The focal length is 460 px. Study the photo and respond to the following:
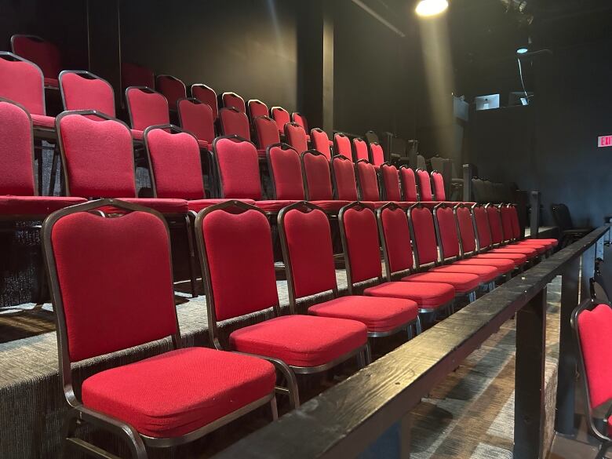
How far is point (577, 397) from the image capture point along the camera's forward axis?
2314mm

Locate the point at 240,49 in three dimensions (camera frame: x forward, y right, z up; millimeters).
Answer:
(4289, -607, 1671)

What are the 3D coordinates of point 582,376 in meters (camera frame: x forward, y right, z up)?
(1.25, 0.74, -0.40)

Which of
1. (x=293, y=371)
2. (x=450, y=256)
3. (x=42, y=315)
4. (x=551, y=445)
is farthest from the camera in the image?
(x=450, y=256)

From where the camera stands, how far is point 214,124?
3.24m

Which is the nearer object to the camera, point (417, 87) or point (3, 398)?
point (3, 398)

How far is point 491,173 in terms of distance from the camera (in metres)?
7.57

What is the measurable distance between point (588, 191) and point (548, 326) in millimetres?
5078

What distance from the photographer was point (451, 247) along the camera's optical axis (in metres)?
2.58

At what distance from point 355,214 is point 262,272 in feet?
2.02

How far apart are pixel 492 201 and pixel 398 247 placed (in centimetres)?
398

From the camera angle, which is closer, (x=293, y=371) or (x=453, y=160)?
(x=293, y=371)

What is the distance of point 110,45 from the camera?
9.82ft

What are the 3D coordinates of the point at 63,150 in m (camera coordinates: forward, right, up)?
(1.52, -0.79, 0.26)

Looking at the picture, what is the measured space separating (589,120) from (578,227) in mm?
1523

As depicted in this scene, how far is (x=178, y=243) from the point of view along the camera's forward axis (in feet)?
6.91

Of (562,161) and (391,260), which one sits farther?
(562,161)

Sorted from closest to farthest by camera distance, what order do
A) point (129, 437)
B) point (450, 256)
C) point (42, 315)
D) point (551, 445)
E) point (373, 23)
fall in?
point (129, 437) < point (42, 315) < point (551, 445) < point (450, 256) < point (373, 23)

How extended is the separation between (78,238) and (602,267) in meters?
3.53

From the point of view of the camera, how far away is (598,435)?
1.25 m

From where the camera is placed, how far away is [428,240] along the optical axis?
2.31 meters

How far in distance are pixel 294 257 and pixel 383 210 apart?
67cm

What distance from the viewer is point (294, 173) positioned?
2.37 meters
